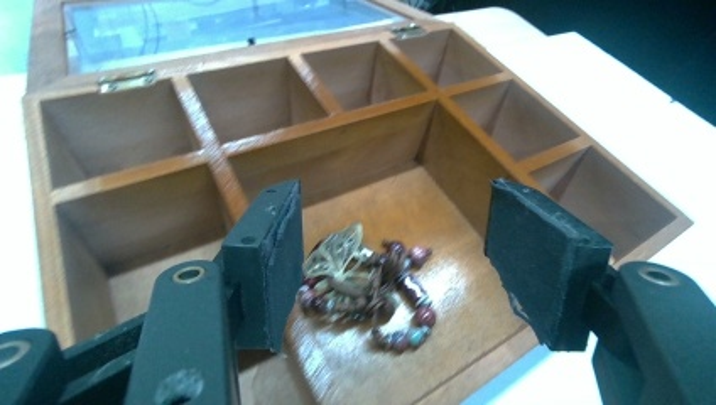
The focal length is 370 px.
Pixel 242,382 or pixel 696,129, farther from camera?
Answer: Pixel 696,129
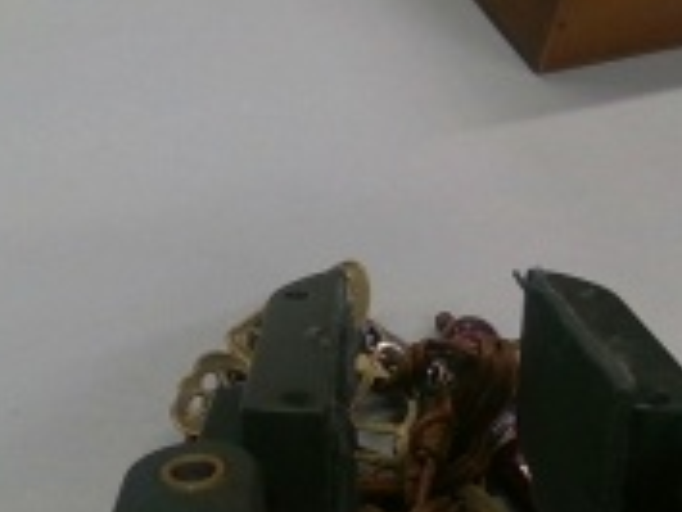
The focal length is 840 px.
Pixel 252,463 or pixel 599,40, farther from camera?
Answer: Pixel 599,40
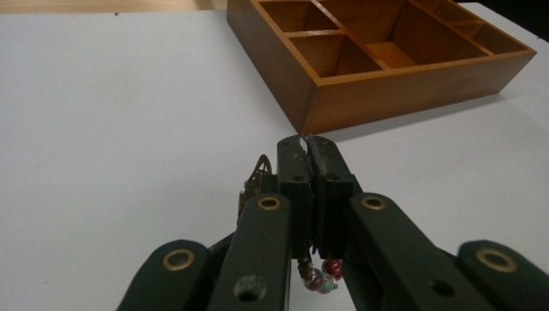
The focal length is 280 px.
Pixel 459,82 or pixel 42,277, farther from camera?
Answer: Pixel 459,82
